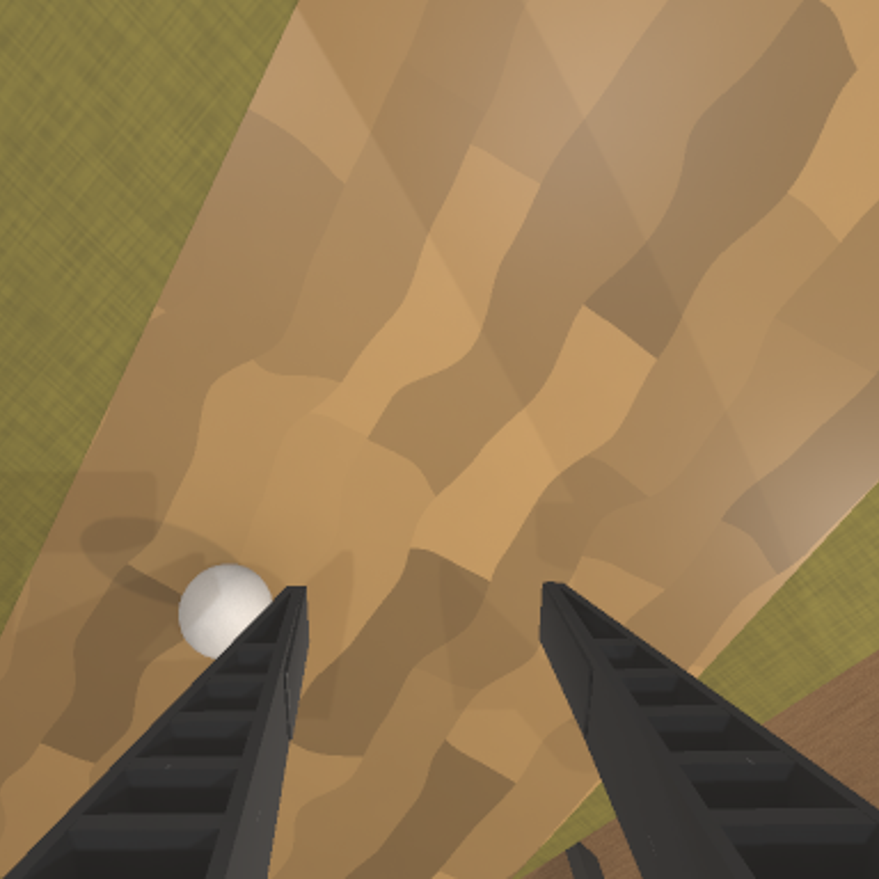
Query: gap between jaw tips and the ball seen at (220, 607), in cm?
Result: 14.4
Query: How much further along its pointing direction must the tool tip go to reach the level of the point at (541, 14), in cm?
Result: 13.4
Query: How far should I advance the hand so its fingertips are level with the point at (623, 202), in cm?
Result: 13.5
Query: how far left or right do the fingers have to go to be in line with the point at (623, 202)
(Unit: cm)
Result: right: 8.9
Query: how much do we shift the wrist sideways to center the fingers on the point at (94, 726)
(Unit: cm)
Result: left: 16.5
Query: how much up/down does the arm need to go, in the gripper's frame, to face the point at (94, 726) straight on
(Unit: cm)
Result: down: 16.4
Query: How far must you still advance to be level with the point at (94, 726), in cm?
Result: 14.5
